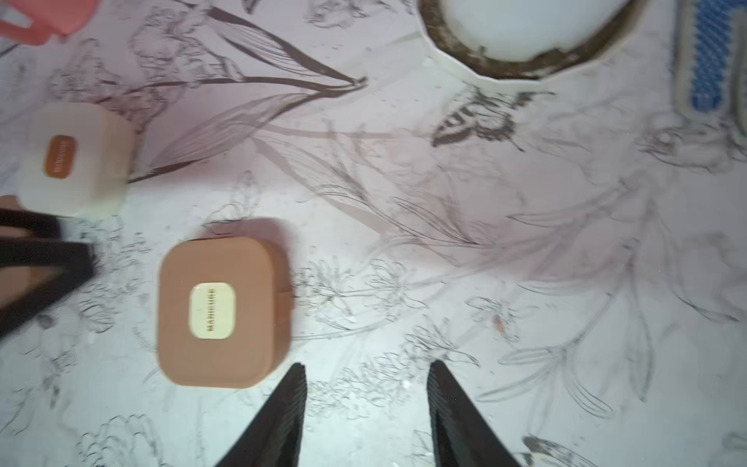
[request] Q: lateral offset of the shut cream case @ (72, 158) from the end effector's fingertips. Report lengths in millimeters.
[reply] left: 290
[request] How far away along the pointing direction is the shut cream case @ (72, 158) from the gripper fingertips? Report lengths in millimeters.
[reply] 191
